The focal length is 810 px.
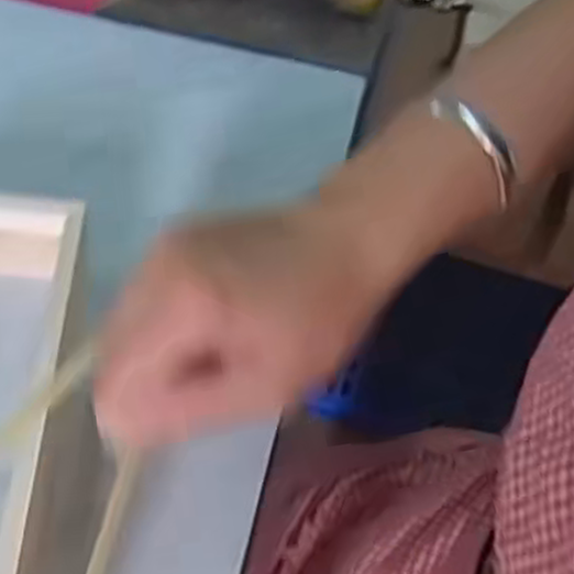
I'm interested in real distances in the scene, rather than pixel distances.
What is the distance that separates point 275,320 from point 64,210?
139mm

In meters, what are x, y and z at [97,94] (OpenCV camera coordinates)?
(-0.127, -0.129, 0.526)

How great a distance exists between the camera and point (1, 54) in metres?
0.53

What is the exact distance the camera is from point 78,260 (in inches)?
15.10

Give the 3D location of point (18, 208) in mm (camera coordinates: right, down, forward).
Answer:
(-134, -38, 392)

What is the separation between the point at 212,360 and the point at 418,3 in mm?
397

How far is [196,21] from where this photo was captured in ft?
1.97

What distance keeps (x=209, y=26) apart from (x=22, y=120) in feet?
0.58

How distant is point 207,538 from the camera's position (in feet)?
1.21

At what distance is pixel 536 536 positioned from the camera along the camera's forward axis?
8.86 inches

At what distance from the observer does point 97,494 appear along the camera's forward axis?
357 mm

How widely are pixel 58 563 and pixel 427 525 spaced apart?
16.2 cm

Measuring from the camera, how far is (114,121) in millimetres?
515

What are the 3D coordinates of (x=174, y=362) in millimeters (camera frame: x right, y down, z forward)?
(-42, 27, 306)

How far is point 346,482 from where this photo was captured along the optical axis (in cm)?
46.5

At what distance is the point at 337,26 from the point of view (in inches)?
23.81

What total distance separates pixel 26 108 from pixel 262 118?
159 mm

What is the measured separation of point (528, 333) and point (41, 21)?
15.52 inches
